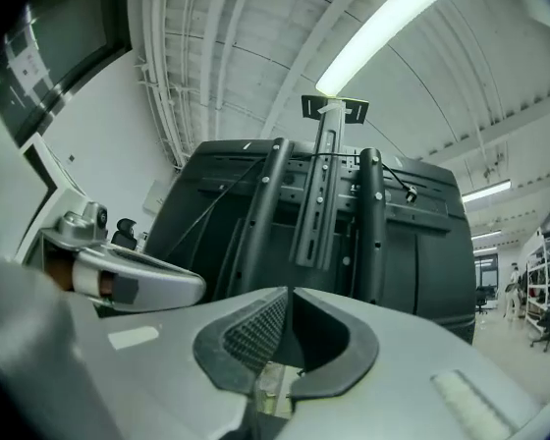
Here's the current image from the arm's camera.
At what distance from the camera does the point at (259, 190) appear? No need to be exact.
It's roughly 28 centimetres from the lens.
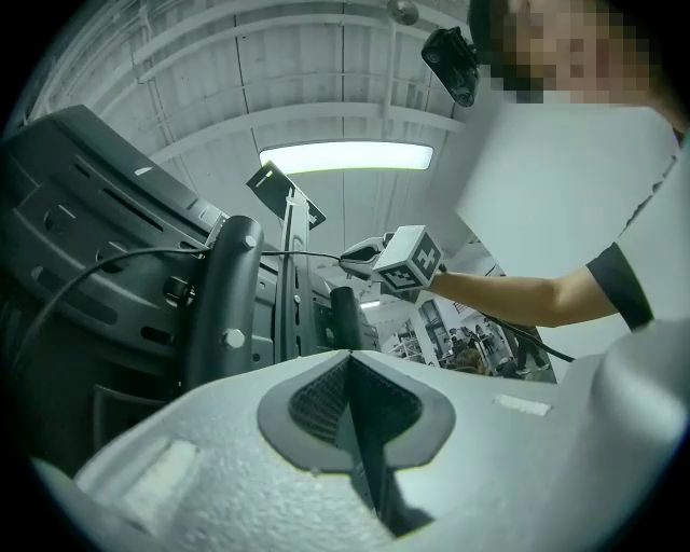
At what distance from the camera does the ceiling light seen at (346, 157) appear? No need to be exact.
It's roughly 89 centimetres from the lens.
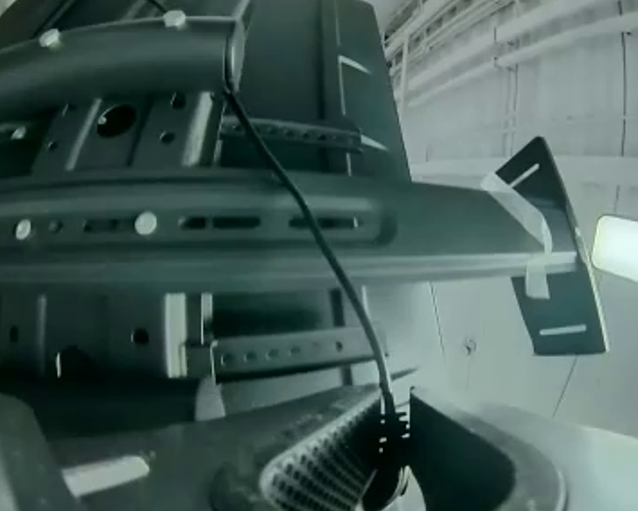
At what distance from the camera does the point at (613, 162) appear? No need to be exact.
It's roughly 60 centimetres from the lens.
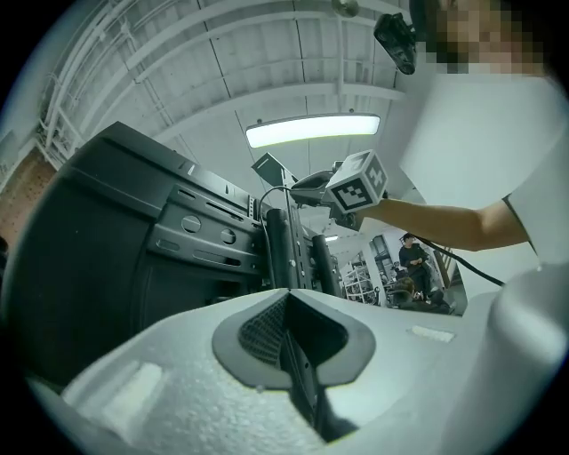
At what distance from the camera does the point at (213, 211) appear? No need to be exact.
It's roughly 22 centimetres from the lens.
